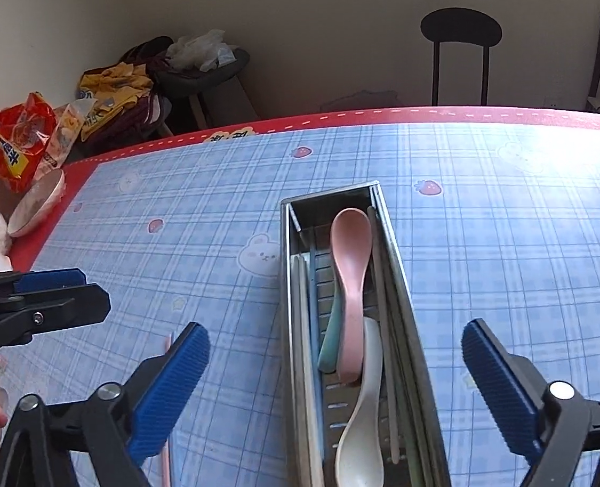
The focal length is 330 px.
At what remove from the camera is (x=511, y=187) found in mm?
304

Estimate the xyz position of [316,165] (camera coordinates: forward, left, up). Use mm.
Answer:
(409, -20, 99)

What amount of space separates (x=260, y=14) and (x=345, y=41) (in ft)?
1.060

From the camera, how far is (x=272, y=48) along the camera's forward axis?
3.429ft

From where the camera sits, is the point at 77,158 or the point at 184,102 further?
the point at 184,102

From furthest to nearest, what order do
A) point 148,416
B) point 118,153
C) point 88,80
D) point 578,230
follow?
1. point 88,80
2. point 118,153
3. point 578,230
4. point 148,416

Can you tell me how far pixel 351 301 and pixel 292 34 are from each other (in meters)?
1.083

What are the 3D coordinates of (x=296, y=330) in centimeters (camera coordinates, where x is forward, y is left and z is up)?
(24.4, 0.4, -6.6)

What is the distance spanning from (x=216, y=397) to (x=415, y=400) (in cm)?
16.2

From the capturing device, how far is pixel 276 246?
341 millimetres

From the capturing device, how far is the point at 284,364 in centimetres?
21.9

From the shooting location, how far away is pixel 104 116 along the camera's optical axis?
75.9 centimetres

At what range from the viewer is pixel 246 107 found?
47.42 inches

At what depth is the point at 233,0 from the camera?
917mm

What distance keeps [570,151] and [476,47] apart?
0.801m

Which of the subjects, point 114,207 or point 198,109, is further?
point 198,109

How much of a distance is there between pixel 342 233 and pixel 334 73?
100.7cm

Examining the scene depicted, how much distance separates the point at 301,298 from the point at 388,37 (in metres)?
1.039

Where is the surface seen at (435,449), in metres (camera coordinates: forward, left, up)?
(0.154, -0.076, -0.124)

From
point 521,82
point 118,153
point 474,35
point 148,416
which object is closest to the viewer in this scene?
point 148,416

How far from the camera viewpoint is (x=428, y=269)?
0.907 ft

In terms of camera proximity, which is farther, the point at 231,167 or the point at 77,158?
the point at 77,158

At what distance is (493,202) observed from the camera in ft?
0.983
